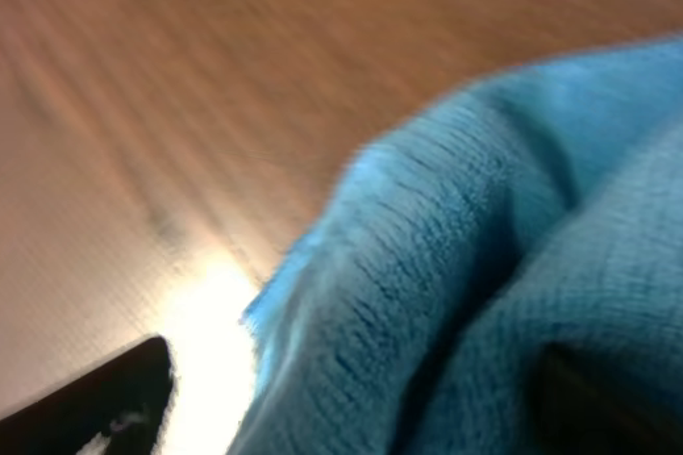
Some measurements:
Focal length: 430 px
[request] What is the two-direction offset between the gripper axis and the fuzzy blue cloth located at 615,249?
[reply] 2.2 inches right and 1.1 inches up.
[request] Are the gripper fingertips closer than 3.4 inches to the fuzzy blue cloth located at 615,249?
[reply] Yes.
